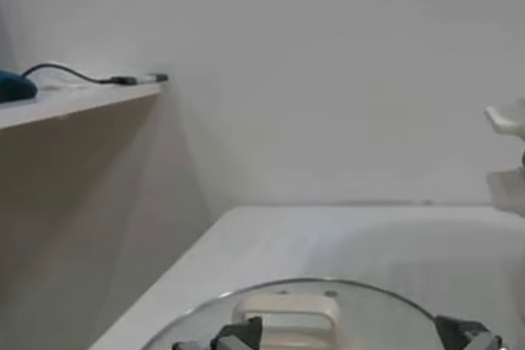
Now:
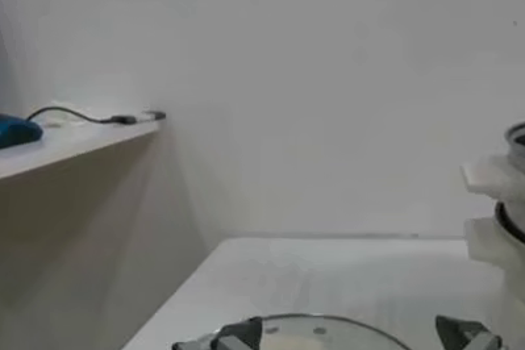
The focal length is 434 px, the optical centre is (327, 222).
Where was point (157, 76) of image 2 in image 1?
[157, 36]
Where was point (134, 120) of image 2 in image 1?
[135, 81]
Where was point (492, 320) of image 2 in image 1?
[516, 283]
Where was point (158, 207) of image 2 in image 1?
[162, 175]
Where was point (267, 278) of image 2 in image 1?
[275, 244]
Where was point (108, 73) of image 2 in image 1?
[107, 32]
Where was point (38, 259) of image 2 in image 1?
[41, 231]
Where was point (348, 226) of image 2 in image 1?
[358, 193]
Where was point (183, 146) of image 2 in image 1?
[186, 110]
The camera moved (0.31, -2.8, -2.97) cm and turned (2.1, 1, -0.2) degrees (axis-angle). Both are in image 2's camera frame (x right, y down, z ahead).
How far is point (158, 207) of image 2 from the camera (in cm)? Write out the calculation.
Match in image 1: (162, 175)
Lens distortion: small
Corrected for the turn = (162, 175) rotated by (-2.1, -1, 0.2) degrees = (154, 190)
Parallax in y = 190 - 207 = -17 px
Pixels from centre = 190 - 222 = -32 px
Depth = (focal length * move down - pixels from centre * move ahead) / parallax = (434 * (-2.8) - (-32) * (-2.97)) / (-17) = (-1215.2 - 95.04) / (-17) = -1310.24 / (-17) = 77.1 cm
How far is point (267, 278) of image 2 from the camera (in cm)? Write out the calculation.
Match in image 1: (275, 244)
Lens distortion: small
Corrected for the turn = (275, 244) rotated by (-2.1, -1, 0.2) degrees = (267, 260)
Parallax in y = 260 - 278 = -18 px
Pixels from centre = 260 - 222 = 38 px
Depth = (focal length * move down - pixels from centre * move ahead) / parallax = (434 * (-2.8) - 38 * (-2.97)) / (-18) = (-1215.2 - (-112.86)) / (-18) = -1102.34 / (-18) = 61.2 cm
